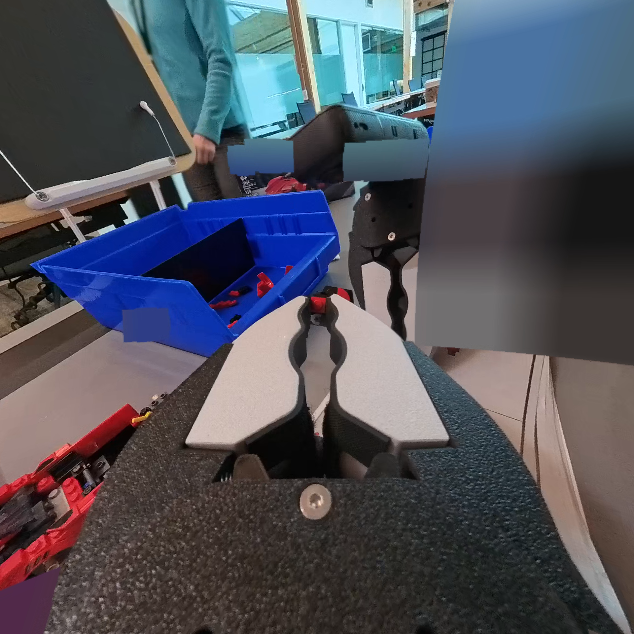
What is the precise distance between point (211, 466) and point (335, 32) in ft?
23.12

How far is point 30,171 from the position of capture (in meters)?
0.33

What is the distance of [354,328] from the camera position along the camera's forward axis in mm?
102

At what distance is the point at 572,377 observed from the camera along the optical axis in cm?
17.9

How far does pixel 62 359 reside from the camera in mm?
327

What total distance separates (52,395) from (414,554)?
1.229ft

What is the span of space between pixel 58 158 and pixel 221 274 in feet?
0.84

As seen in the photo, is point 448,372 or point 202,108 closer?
point 448,372

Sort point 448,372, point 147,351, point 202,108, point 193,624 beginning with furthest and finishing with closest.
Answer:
point 202,108 → point 147,351 → point 448,372 → point 193,624

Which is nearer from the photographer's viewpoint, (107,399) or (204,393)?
(204,393)

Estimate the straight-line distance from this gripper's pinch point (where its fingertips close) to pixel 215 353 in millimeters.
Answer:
67

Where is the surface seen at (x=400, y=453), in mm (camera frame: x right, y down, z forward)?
(19, 32, 62)

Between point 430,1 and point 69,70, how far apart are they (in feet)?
24.57

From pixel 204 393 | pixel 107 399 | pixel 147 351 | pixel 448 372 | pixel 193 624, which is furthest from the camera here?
pixel 147 351

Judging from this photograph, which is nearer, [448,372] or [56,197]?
[448,372]

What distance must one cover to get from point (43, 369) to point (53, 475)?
0.21 metres

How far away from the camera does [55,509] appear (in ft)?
0.54

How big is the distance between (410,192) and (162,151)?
459 millimetres

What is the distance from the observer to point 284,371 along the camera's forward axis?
84 mm

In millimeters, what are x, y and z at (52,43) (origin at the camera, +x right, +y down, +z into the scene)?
(-349, -362, 351)

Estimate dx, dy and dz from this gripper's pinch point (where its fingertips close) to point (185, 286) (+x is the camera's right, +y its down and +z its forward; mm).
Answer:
(-90, -12, 38)

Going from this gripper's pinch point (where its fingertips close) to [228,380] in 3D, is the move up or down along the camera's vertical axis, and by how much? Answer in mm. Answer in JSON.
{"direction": "down", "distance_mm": 28}

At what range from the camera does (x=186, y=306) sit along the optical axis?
20.5 centimetres

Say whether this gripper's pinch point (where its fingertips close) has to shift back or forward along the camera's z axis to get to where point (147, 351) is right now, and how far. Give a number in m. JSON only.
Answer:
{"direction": "forward", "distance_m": 0.160}

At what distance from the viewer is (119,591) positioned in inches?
1.58

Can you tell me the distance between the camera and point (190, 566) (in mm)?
42

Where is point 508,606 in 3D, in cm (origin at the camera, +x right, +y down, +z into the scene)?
(2.8, 4.2, 3.8)
